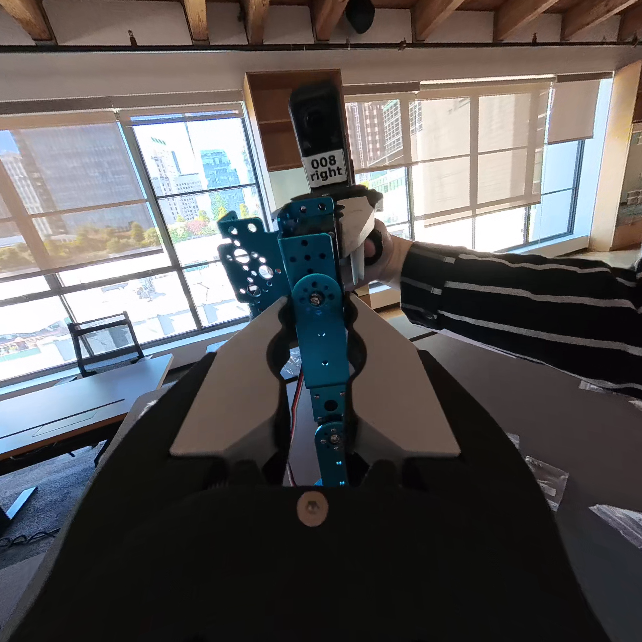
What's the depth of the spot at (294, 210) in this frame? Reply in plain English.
The camera is 140 millimetres from the spot at (294, 210).
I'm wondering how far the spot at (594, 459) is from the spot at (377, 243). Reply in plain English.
~378 millimetres
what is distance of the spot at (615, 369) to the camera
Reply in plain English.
225 millimetres from the camera.
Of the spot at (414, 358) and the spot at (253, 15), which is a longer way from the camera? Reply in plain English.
I'd go with the spot at (253, 15).
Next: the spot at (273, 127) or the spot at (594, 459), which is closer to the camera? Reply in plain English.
Should be the spot at (594, 459).
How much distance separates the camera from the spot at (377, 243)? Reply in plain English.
The spot at (377, 243) sits about 219 millimetres away.
